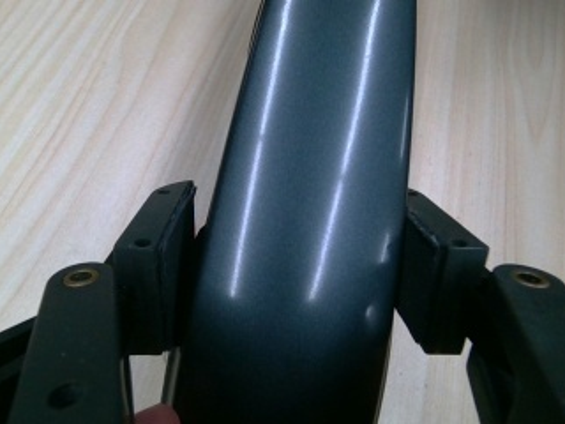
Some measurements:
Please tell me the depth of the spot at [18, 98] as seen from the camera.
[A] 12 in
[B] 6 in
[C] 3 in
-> B
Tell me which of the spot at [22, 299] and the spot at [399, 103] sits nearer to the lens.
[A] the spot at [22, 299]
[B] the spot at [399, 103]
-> B
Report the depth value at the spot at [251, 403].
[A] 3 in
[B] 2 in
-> A
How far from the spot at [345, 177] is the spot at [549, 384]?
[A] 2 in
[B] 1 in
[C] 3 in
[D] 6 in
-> A
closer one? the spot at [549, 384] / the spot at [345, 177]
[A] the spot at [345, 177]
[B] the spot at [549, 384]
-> B
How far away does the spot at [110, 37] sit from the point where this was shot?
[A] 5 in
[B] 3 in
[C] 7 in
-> C
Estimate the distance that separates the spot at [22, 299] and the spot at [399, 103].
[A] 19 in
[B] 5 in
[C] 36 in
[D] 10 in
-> B
